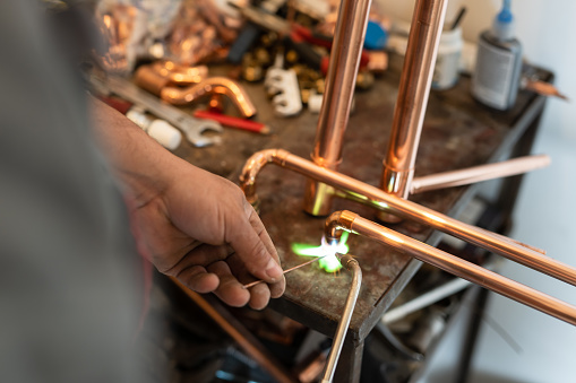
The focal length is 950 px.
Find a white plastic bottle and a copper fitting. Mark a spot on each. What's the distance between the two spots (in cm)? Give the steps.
White plastic bottle: pixel (447, 60), depth ≈ 124.9 cm
Copper fitting: pixel (209, 90), depth ≈ 121.9 cm
Offset in the image plane ≈ 31.3 cm
Depth offset = 124.9 - 121.9 = 3.0 cm
Straight-line distance = √(offset in the image plane² + depth offset²) = √(31.3² + 3.0²) = 31.4 cm
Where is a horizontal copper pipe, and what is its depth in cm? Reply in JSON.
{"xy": [479, 173], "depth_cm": 108.7}
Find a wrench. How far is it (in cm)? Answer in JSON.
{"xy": [162, 111], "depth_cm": 118.4}
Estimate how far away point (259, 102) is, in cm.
124.1
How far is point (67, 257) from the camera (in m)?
0.689
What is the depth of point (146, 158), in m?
0.897
